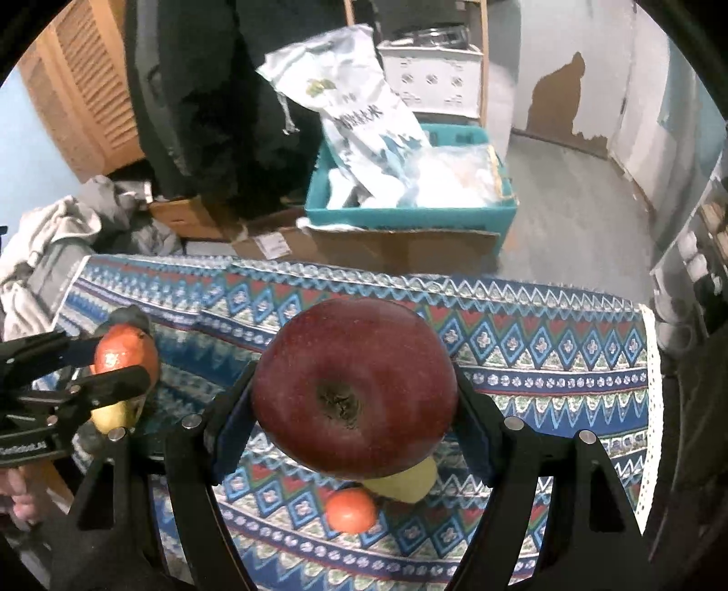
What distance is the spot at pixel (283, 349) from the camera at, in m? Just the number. 0.083
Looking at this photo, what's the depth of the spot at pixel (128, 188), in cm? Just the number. 74.4
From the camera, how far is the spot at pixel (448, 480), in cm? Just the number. 21.2
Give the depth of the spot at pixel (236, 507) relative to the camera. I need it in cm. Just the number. 20.9
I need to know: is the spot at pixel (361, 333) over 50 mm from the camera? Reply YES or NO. YES
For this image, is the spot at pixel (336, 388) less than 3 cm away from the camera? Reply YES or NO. NO
